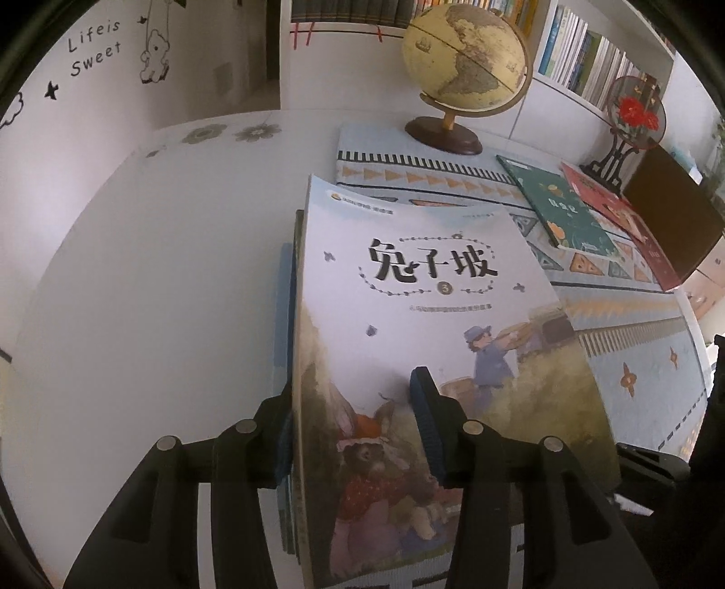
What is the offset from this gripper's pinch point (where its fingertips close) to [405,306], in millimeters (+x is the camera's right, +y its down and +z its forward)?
(25, -33, 17)

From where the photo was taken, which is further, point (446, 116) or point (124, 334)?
point (446, 116)

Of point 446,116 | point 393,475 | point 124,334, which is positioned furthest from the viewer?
point 446,116

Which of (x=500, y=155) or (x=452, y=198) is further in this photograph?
(x=500, y=155)

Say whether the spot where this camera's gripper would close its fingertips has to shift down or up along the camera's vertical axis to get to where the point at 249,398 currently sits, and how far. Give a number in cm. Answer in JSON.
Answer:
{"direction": "down", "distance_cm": 2.9}

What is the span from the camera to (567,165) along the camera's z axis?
1.552 feet

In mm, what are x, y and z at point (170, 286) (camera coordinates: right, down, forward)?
(-166, -14, 204)

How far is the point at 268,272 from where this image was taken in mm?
221

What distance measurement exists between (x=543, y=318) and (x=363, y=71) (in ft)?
1.687

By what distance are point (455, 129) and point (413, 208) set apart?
0.341 m

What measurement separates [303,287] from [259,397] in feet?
0.287

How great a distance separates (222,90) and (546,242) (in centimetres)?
310.8

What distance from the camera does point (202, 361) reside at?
17.4 cm

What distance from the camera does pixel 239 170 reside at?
0.306 m

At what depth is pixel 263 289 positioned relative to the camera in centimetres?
21.1

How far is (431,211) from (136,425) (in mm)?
275

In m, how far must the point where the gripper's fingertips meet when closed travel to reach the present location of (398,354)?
0.021

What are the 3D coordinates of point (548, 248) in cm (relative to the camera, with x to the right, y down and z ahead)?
(23.3, -6.7, 28.3)

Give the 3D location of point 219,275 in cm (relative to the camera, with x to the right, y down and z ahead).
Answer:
(-12.0, -2.2, 21.5)

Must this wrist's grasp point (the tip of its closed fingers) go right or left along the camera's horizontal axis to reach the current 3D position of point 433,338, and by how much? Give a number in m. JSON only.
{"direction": "right", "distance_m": 0.038}

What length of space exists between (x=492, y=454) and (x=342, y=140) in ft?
1.361

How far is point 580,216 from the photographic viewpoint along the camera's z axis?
1.120ft

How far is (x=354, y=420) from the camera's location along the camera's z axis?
0.351 feet

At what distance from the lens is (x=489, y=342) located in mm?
136

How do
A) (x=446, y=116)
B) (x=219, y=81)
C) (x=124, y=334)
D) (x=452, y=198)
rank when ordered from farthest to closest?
(x=219, y=81)
(x=446, y=116)
(x=452, y=198)
(x=124, y=334)

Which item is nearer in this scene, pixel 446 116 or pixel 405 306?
pixel 405 306

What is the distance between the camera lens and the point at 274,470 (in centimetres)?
6.2
